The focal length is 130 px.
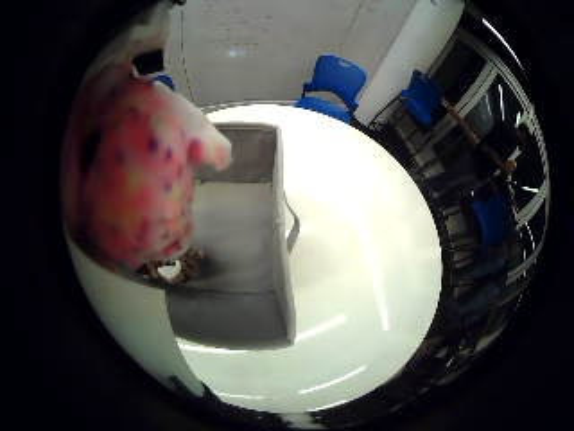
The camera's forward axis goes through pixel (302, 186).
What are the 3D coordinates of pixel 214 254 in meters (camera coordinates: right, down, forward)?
(-0.161, 0.125, 0.192)

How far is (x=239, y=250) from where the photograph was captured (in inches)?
8.21

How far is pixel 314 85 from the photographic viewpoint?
1001 mm

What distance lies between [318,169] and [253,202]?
179mm

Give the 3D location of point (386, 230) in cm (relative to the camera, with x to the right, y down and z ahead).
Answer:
(21.9, 12.6, 31.3)

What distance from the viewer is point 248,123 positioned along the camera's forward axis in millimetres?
149

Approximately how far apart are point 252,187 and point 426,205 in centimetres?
60.4

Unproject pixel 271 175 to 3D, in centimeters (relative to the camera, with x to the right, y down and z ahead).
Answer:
(-6.2, -1.6, 24.9)

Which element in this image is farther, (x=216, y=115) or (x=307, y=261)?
(x=216, y=115)

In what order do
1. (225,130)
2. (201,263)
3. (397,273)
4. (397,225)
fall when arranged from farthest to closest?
(397,225), (397,273), (201,263), (225,130)

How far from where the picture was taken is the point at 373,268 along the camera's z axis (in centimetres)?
25.8

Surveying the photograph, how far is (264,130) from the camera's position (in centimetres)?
15.8

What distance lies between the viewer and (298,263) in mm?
235

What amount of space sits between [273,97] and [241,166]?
1569 millimetres

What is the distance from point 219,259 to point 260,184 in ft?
0.55

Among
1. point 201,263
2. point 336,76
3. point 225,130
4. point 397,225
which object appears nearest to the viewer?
point 225,130

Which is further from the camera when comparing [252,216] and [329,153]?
[329,153]

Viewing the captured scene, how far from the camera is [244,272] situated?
0.19 meters

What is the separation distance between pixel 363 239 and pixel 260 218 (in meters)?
0.23

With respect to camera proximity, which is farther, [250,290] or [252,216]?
[252,216]

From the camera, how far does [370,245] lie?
0.934 feet

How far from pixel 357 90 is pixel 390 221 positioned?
1088 millimetres

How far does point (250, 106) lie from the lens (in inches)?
15.57
